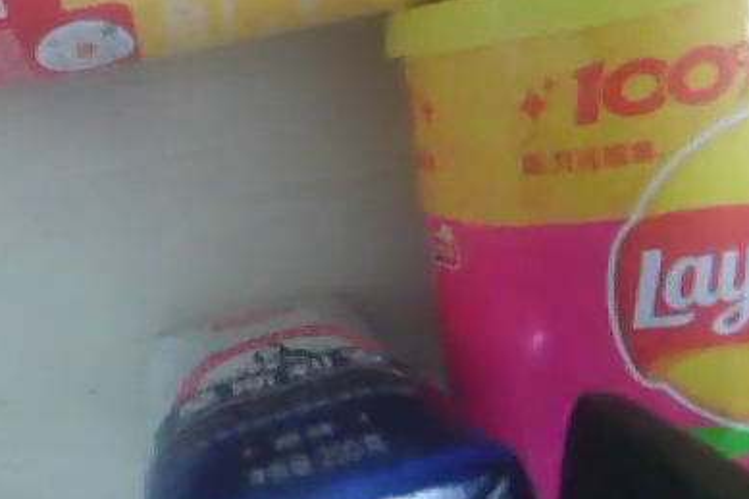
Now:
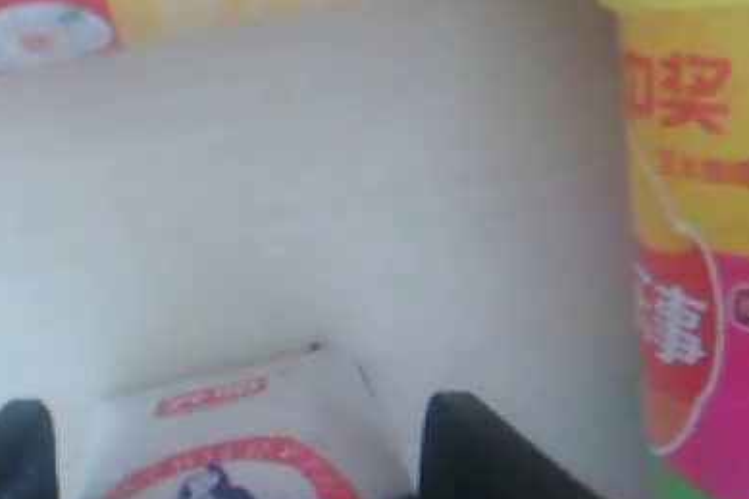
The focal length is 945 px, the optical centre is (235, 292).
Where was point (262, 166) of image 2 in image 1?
[238, 177]
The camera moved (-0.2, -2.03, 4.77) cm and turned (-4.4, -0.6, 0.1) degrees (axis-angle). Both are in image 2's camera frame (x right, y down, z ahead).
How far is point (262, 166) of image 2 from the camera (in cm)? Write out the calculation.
Match in image 1: (238, 177)
Lens distortion: small
Without the rotation = (238, 177) rotated by (4.4, 0.6, -0.1) degrees = (248, 102)
Shift in y = 102 - 166 = -64 px
Pixels from centre = 102 - 292 = -190 px
Depth = (focal length * move down - pixels from centre * move ahead) / shift = (945 * (-2.03) - (-190) * 4.77) / (-64) = (-1918.35 - (-906.3)) / (-64) = -1012.05 / (-64) = 15.8 cm
